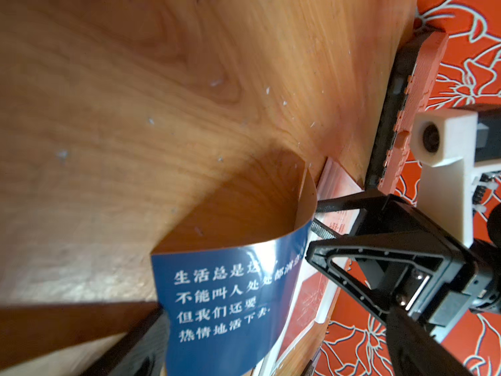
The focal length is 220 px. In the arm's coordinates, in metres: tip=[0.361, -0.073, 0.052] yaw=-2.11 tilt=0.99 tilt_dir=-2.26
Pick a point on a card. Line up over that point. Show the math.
Card: pixel (228, 310)
Going straight down, the gripper lands at: (241, 295)
Gap right in the image ≈ -0.006 m
Gap up in the image ≈ -0.005 m
Image right, in the arm's axes = (cos(yaw), sin(yaw)) = (cos(-2.11), sin(-2.11)) = (-0.513, -0.858)
Image up, in the arm's axes = (-sin(yaw), cos(yaw)) = (0.858, -0.513)
Move = gap right × image right + gap up × image up = -0.006 × (-0.513, -0.858) + (-0.005) × (0.858, -0.513) = (-0.001, 0.008) m
New position = tip + move = (0.361, -0.073) + (-0.001, 0.008) = (0.360, -0.065) m
Length of the move = √((-0.001)² + 0.008²) = 0.008 m
Lined up before the move (within 0.02 m)? 0.008 < 0.02, so yes
